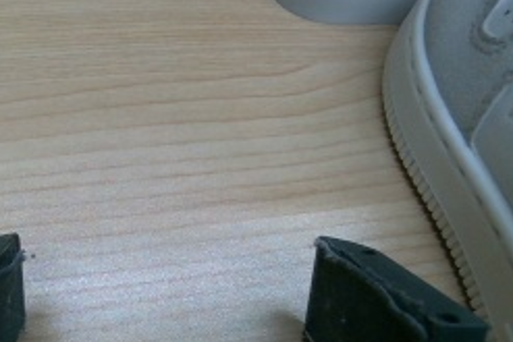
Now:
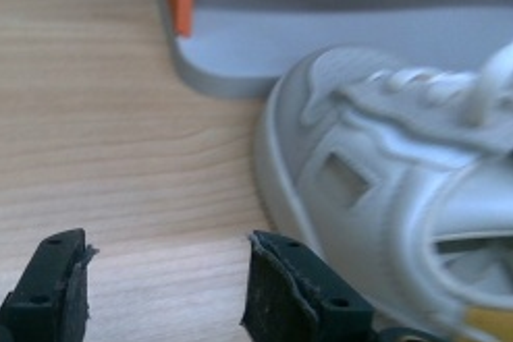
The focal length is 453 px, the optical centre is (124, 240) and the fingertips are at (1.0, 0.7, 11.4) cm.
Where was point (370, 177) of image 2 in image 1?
out of view
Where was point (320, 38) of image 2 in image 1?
out of view
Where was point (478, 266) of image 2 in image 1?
out of view
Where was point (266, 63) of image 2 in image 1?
out of view
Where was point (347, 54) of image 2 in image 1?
out of view
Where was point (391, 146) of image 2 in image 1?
out of view
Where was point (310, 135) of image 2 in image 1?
[503, 53]
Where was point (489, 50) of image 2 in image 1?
out of view
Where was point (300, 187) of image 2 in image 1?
[477, 131]
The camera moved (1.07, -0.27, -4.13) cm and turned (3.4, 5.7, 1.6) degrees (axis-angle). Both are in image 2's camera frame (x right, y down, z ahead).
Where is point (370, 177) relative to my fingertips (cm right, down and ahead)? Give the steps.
Match in image 1: out of view, so can't triangulate
Depth by eye ~ 12.4 cm
Right of the camera = (x - centre x) * depth / focal length = (370 - 124) * 12.4 / 453 = 6.7 cm
Down from the camera = (y - centre y) * depth / focal length = (177 - 240) * 12.4 / 453 = -1.7 cm
Offset = (right, down, depth) - fingertips = (6.7, -1.7, 12.4) - (1.0, 0.7, 11.4) = (5.7, -2.4, 1.0) cm
Between the fingers? no
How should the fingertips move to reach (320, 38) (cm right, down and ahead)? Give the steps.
Match in image 1: out of view, so can't triangulate
Depth by eye ~ 23.6 cm
Right of the camera ~ 10.3 cm
Down from the camera ~ -10.7 cm
Offset = (right, down, depth) - fingertips = (10.3, -10.7, 23.6) - (1.0, 0.7, 11.4) = (9.3, -11.4, 12.2) cm
Between the fingers? no
